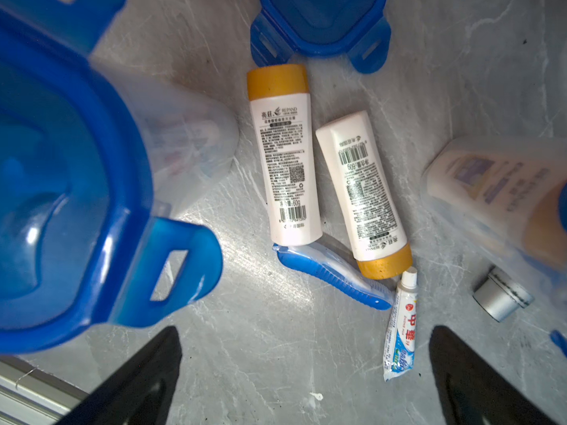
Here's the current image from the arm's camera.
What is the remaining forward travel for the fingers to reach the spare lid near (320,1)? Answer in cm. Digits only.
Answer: 15.0
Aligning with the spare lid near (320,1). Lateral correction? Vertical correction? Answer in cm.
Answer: right 0.9, up 11.2
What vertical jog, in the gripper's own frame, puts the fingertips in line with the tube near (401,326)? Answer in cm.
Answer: down 10.9
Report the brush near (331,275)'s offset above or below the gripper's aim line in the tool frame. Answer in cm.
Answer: down 6.8
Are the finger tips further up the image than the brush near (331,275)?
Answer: Nope
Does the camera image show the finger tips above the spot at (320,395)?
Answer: Yep
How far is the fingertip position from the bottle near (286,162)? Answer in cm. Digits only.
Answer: 11.4
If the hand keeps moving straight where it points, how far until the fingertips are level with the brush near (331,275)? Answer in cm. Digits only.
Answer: 10.2
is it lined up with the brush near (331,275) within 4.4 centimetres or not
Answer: Nope
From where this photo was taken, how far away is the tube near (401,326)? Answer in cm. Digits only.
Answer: 22.4
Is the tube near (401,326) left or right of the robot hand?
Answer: right
